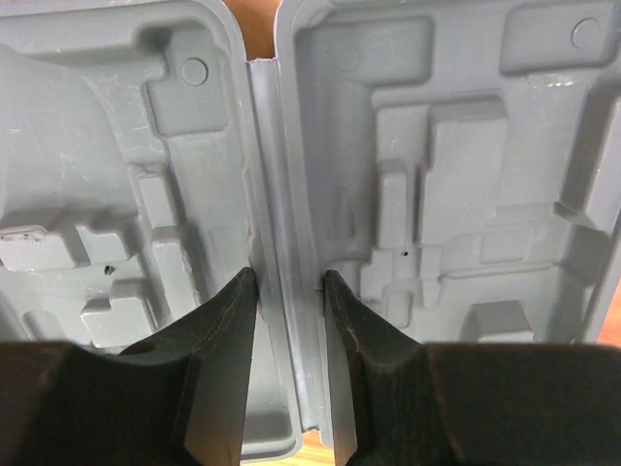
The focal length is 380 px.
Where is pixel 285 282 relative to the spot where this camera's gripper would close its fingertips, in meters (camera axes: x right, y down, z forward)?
(-0.002, -0.001, -0.009)

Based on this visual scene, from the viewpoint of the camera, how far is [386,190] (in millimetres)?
129

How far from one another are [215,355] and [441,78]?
0.349ft

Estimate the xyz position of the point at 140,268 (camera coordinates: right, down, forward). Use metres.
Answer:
(-0.066, 0.015, 0.149)

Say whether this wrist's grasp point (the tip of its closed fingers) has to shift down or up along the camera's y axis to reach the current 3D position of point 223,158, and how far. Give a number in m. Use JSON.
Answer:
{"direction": "up", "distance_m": 0.045}

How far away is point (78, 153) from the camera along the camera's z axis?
0.131 meters

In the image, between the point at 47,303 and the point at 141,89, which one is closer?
the point at 141,89

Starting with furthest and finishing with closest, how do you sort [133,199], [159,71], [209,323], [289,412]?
[289,412], [133,199], [159,71], [209,323]

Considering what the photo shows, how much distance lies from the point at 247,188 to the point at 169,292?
0.055m

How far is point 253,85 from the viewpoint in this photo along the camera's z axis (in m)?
0.109

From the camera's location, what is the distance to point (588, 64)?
0.390 ft

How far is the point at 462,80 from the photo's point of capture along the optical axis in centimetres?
12.0

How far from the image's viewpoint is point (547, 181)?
0.450 ft

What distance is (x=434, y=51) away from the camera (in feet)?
0.382

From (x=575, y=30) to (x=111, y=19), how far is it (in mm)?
136

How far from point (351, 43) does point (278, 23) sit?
2.5cm

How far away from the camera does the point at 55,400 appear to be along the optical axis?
0.103 feet

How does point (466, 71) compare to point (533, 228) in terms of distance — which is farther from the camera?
point (533, 228)

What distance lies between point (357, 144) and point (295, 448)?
152 mm

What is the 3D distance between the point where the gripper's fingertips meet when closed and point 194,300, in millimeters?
39

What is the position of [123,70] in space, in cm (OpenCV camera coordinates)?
(-5.8, -5.0, 11.7)

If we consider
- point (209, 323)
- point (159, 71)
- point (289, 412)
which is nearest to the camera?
point (209, 323)

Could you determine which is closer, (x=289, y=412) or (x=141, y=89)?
(x=141, y=89)

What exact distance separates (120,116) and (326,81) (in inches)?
2.72

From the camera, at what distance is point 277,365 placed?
0.531ft

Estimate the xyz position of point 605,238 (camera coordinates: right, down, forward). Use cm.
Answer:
(10.9, 0.3, 13.6)

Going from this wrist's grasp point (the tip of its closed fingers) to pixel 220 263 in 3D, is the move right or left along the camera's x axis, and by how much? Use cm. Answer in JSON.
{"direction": "left", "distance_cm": 2.9}
